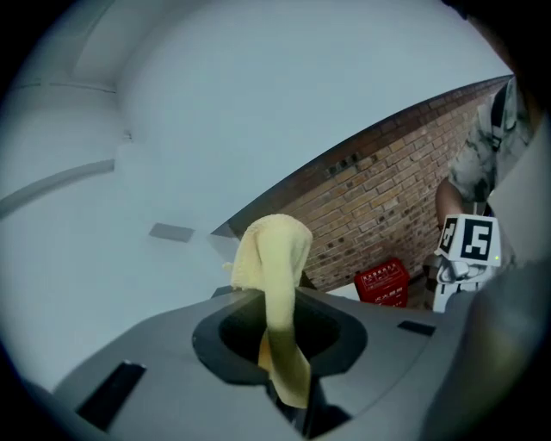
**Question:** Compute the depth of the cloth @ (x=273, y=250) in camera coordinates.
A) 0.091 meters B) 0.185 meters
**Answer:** A

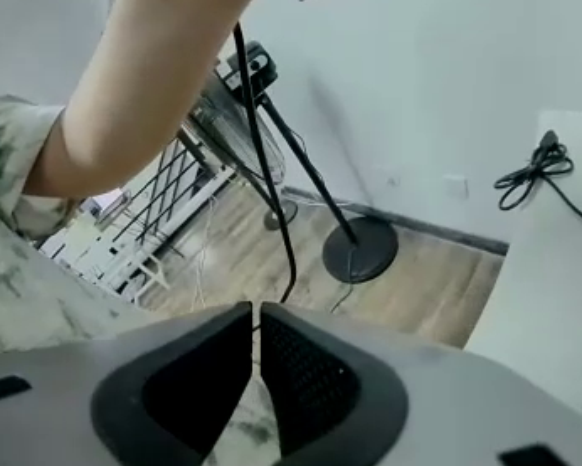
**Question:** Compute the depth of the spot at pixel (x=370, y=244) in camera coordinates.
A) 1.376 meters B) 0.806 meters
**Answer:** A

